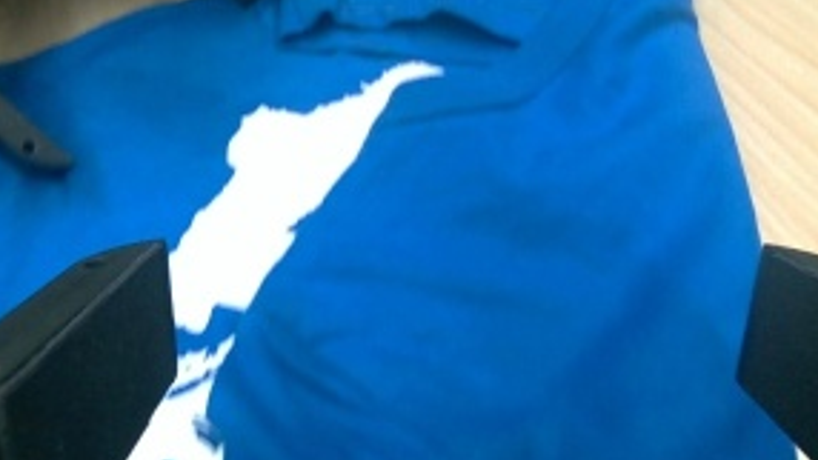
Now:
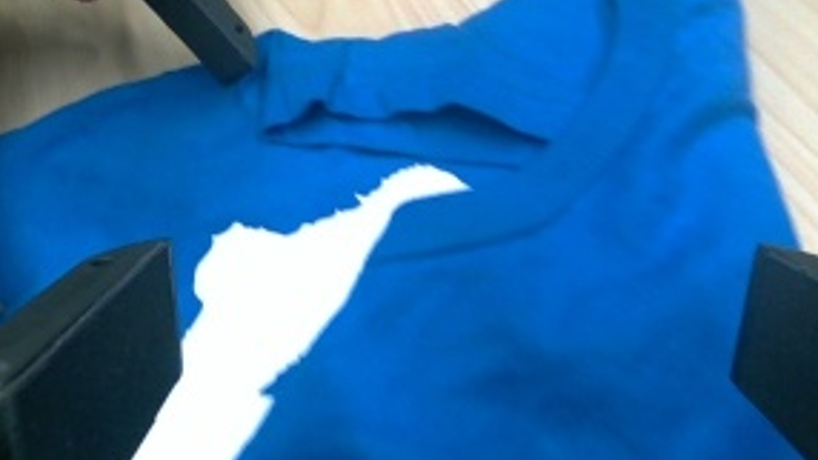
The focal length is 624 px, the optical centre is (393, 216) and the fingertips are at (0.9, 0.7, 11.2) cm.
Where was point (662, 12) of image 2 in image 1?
out of view
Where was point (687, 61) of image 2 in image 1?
out of view
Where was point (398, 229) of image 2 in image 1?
[396, 105]
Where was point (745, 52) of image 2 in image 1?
out of view
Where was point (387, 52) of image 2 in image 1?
out of view
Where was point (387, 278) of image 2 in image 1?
[387, 141]
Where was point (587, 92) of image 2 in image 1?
[553, 4]
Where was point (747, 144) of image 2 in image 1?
[688, 43]
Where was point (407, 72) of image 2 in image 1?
out of view
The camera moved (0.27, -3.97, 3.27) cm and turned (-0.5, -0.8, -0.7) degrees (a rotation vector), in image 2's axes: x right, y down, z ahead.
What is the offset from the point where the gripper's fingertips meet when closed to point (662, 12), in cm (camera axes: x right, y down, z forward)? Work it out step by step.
Match in image 1: out of view, so can't triangulate
Depth ≈ 19.2 cm
Right of the camera = (x - centre x) * depth / focal length = (662 - 393) * 19.2 / 624 = 8.3 cm
Down from the camera = (y - centre y) * depth / focal length = (12 - 216) * 19.2 / 624 = -6.3 cm
Offset = (right, down, depth) - fingertips = (8.3, -6.3, 19.2) - (0.9, 0.7, 11.2) = (7.4, -7.0, 8.0) cm
Is that point where the fingertips would close? no
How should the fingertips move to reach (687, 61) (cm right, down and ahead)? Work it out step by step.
Match in image 1: out of view, so can't triangulate
Depth ≈ 19.0 cm
Right of the camera = (x - centre x) * depth / focal length = (687 - 393) * 19.0 / 624 = 9.0 cm
Down from the camera = (y - centre y) * depth / focal length = (61 - 216) * 19.0 / 624 = -4.7 cm
Offset = (right, down, depth) - fingertips = (9.0, -4.7, 19.0) - (0.9, 0.7, 11.2) = (8.1, -5.4, 7.8) cm
Is that point where the fingertips would close? no
